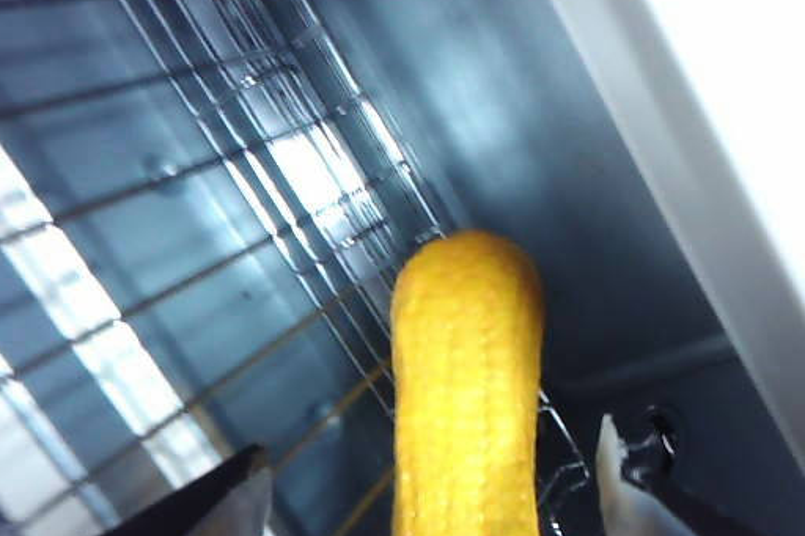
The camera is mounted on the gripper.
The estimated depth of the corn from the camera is 0.141 meters.
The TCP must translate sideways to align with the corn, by 0.006 meters to the right.
